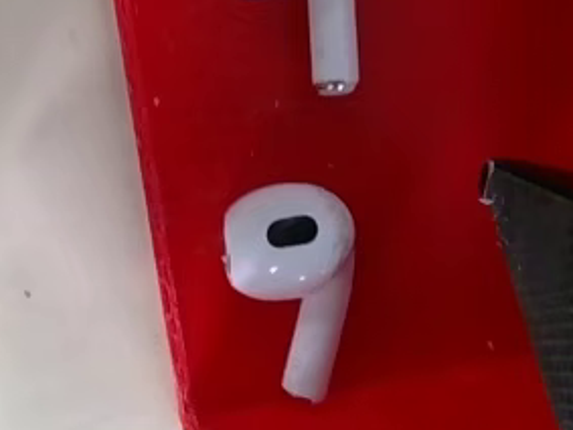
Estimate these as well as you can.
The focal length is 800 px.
Is pixel column 357, row 106 at less than 300 mm from the camera? True or false? Answer: True.
Calculate the distance from pixel column 69, row 236 to pixel column 128, row 319. Give it in mm. A rough figure will do. Answer: 16 mm.
Find out if pixel column 343, row 98 is farther than 200 mm from the camera
True or false? Answer: False.
how far away is pixel column 77, row 374 from the camera in this shot
Give it in mm. A rough figure will do. Answer: 125 mm.
the depth at pixel column 128, row 319? Give it in mm. A rough figure will do. Answer: 126 mm.
